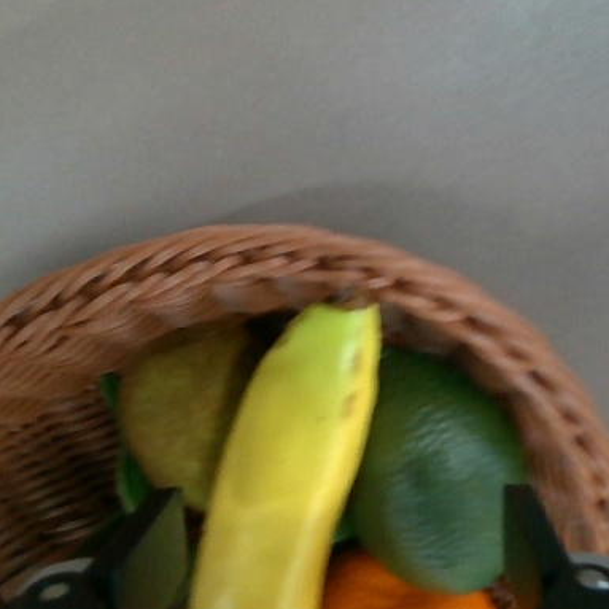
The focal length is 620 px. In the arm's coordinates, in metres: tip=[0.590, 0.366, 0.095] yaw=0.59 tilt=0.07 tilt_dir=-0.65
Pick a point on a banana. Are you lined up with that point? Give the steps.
Banana: at (296, 439)
Where the gripper would land: (344, 483)
Gap right in the image ≈ -0.012 m
Gap up in the image ≈ 0.016 m
Image right, in the arm's axes = (cos(yaw), sin(yaw)) = (cos(0.59), sin(0.59)) = (0.831, 0.556)
Image up, in the arm's axes = (-sin(yaw), cos(yaw)) = (-0.556, 0.831)
Move = gap right · image right + gap up · image up = -0.012 · (0.831, 0.556) + 0.016 · (-0.556, 0.831) = (-0.019, 0.007) m
Goal = tip + move = (0.590, 0.366) + (-0.019, 0.007) = (0.571, 0.373) m
Distance to move = √((-0.019)² + 0.007²) = 0.02025 m
Lined up (within 0.02 m)? 0.02025 ≥ 0.02, so no
